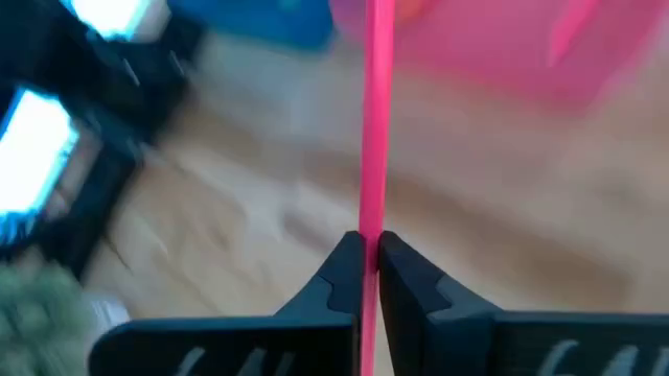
Between the spot at [535, 60] and the spot at [60, 252], the greater distance from the camera belongs to the spot at [60, 252].
Weighing the spot at [371, 186] against the spot at [438, 31] for camera distance, the nearer is the spot at [371, 186].
As far as I can tell, the spot at [253, 238] is 30.6 centimetres from the camera.
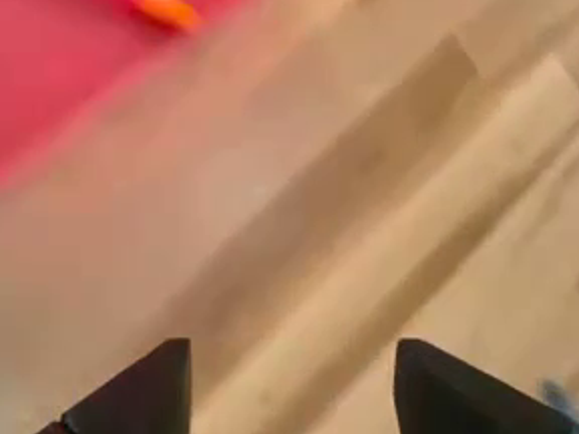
Between the spot at [352, 205] and the spot at [473, 376], the greater distance from the camera belongs to the spot at [352, 205].
Weighing the spot at [115, 398] against the spot at [537, 59] for camera distance, the nearer is the spot at [115, 398].
As far as I can tell, the spot at [238, 7] is 28.2 centimetres from the camera.
